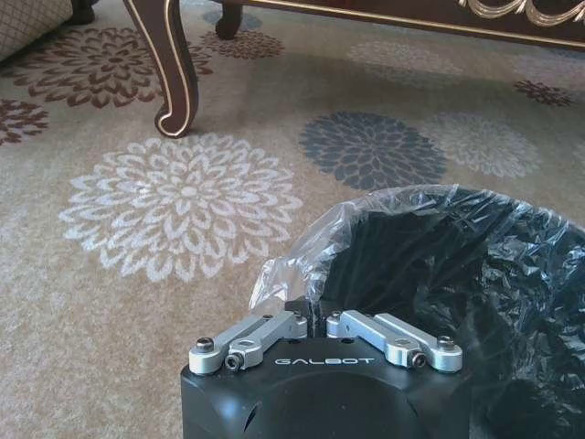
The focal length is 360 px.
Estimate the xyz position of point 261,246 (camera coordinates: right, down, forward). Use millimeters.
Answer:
(-58, 40, 653)

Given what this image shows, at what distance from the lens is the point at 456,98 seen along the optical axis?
121.3 centimetres

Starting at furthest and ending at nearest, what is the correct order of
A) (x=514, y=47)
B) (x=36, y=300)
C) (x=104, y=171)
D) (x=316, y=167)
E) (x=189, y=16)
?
(x=514, y=47)
(x=189, y=16)
(x=316, y=167)
(x=104, y=171)
(x=36, y=300)

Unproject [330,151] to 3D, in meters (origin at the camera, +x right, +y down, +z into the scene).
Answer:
(0.090, -0.181, 0.895)

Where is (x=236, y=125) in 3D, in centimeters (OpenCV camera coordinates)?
(-15.0, -25.5, 93.1)

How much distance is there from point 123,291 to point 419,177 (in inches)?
26.59

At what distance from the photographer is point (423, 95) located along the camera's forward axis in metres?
1.200

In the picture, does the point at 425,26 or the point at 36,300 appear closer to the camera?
the point at 36,300

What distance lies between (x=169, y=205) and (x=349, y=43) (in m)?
1.152

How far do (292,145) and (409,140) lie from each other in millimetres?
333

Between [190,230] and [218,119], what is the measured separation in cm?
40.1

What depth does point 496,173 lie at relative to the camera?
914 mm

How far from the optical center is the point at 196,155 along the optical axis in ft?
2.696

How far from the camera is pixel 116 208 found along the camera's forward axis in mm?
675

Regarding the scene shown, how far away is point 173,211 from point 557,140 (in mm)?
1125

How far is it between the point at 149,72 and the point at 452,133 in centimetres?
91.8

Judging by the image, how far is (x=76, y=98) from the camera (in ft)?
3.066

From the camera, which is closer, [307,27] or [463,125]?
[463,125]

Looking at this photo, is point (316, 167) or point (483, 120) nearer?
point (316, 167)

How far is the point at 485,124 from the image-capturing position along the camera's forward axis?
1098 mm

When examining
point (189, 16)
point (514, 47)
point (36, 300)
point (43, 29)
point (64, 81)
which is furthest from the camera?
point (514, 47)

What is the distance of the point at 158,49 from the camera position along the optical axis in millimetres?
720

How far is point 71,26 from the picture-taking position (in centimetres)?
125.3
